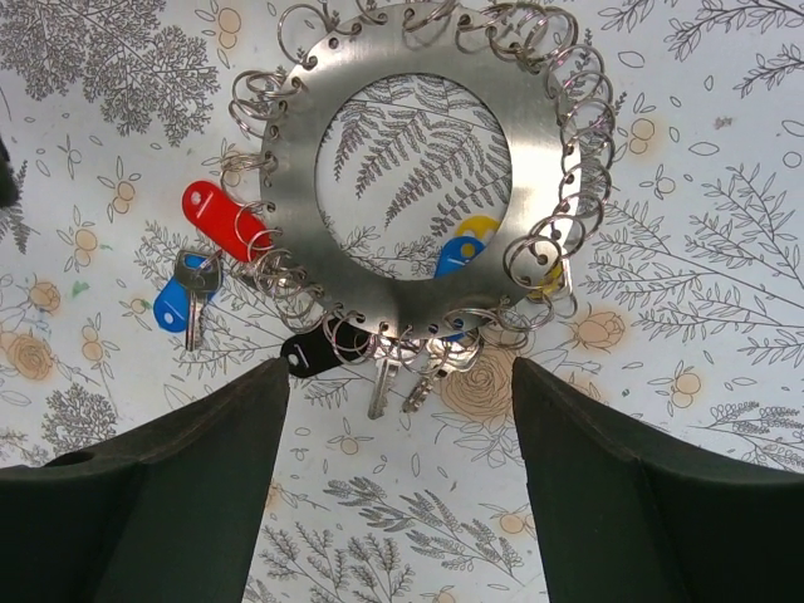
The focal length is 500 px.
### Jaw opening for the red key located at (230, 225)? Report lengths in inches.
0.8 in

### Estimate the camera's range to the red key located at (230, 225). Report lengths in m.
0.233 m

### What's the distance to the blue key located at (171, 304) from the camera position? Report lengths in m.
0.250 m

